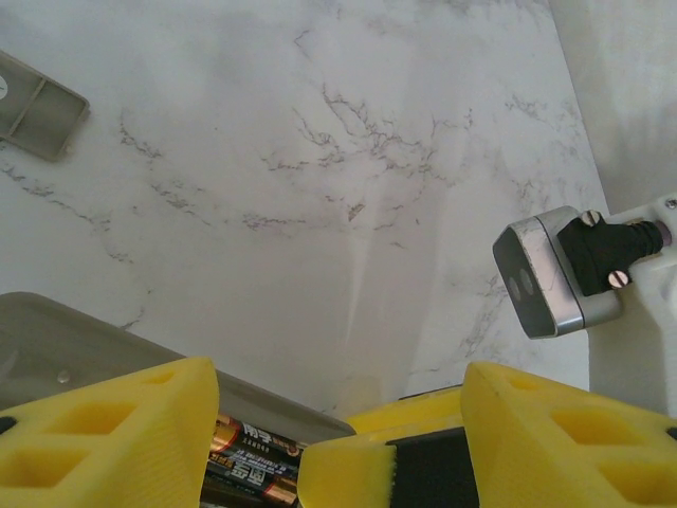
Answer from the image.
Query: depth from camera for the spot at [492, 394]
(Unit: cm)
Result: Approximately 7.8cm
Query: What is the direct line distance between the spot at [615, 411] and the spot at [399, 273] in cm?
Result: Approximately 15.2cm
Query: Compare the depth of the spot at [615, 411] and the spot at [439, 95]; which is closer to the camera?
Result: The spot at [615, 411]
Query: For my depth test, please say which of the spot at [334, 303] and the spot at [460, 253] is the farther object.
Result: The spot at [460, 253]
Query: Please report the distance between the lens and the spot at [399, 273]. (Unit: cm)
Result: Approximately 21.9cm
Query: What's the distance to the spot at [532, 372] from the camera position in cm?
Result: Approximately 29.7cm
